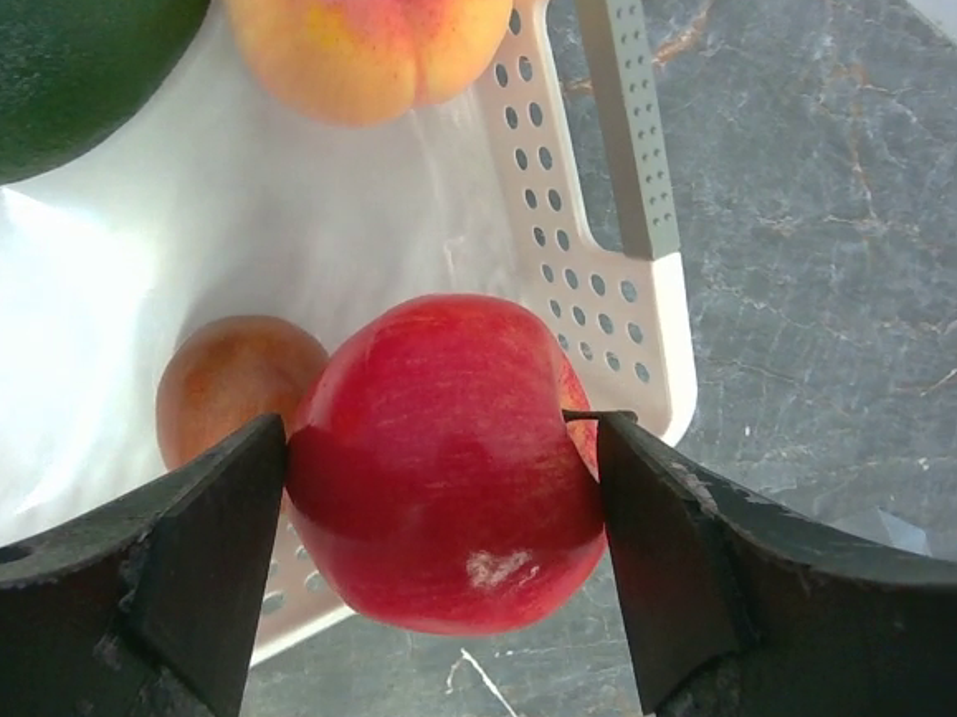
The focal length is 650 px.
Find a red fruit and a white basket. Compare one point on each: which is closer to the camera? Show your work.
Red fruit: at (445, 498), depth: about 12.3 cm
White basket: at (63, 283), depth: about 20.8 cm
Comparison: 12.3 < 20.8
Closer: red fruit
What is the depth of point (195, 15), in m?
0.175
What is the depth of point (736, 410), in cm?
33.5
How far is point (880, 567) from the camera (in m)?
0.064
